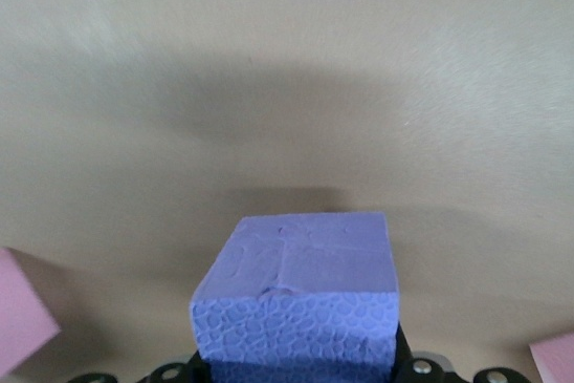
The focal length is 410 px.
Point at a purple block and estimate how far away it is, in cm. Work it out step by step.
Position in the image: (294, 306)
Edges: (192, 321), (397, 321)
Size in pixels = 397 - 192 = 205 px
Physical size ≈ 5.8 cm
Depth = focal length × physical size / size in pixels = 410 × 5.8 / 205 = 11.6 cm
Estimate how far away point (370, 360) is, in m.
0.116
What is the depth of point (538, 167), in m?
0.199
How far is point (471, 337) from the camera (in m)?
0.221
